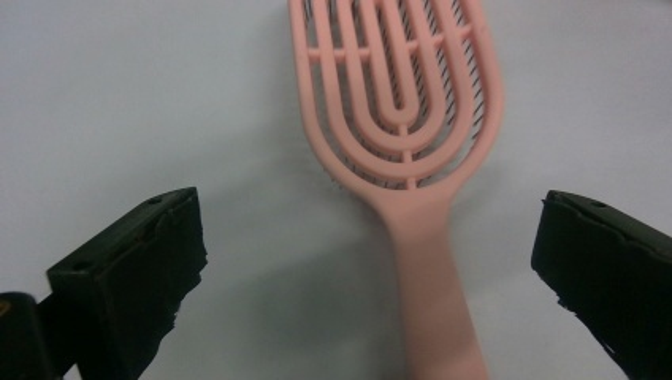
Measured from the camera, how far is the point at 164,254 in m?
0.073

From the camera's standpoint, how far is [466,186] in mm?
148

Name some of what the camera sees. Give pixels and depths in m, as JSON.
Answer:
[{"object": "brush", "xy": [401, 102], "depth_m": 0.128}]

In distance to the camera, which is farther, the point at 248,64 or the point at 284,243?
the point at 248,64

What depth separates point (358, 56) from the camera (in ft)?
0.425

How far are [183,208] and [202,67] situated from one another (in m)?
0.118

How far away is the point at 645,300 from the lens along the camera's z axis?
0.062m

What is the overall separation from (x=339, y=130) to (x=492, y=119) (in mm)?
54

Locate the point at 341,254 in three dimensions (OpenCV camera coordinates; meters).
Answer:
(0.002, 0.027, 0.145)

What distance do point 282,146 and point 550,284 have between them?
0.380 ft

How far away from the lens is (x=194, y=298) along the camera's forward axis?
145 millimetres

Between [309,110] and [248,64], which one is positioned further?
[248,64]

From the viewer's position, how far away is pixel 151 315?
68mm

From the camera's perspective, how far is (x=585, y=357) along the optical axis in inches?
5.06

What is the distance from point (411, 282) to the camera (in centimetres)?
11.7

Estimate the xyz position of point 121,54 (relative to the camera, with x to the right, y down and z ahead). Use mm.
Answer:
(-113, -71, 179)

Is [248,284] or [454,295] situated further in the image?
[248,284]

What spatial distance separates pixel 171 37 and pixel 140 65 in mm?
22
